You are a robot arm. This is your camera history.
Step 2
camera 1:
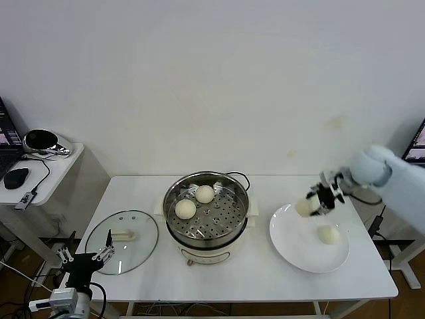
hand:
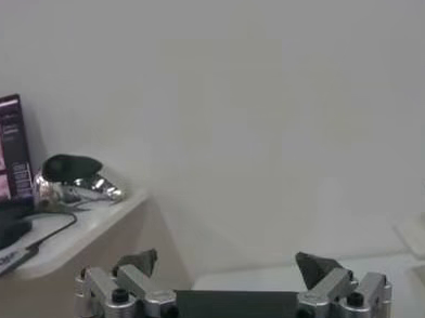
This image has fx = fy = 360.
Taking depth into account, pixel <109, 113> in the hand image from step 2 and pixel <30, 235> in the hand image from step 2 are two hundred ninety-seven millimetres apart.
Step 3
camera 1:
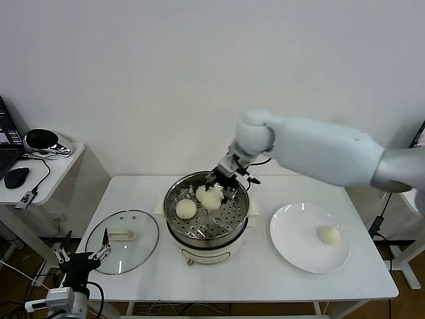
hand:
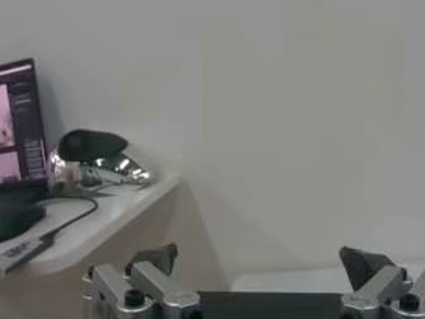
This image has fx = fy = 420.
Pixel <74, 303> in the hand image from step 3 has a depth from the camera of nine hundred two millimetres.
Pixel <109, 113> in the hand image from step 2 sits seven hundred fifty-three millimetres from the camera.
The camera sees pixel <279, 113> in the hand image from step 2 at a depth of six hundred eighty-seven millimetres.
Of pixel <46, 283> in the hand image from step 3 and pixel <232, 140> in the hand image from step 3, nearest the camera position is pixel <232, 140> in the hand image from step 3.
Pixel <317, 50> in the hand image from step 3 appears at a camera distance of six hundred fifty-nine millimetres.
